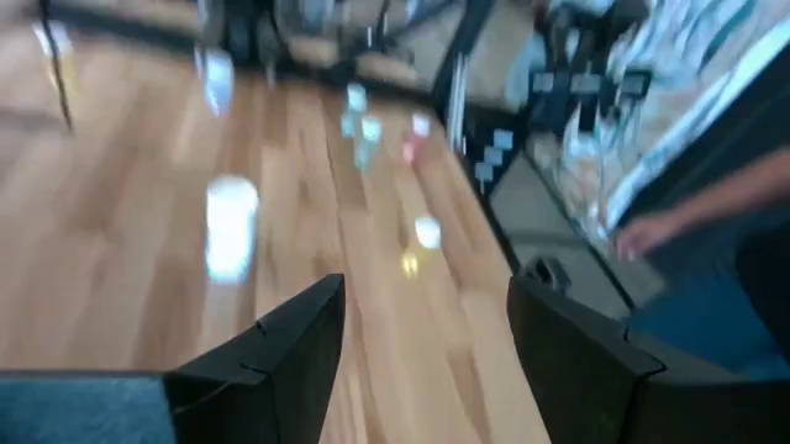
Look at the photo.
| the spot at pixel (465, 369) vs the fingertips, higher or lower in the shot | lower |
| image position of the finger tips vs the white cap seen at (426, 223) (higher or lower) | lower |
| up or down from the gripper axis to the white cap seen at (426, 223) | down |
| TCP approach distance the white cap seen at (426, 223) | 310mm |
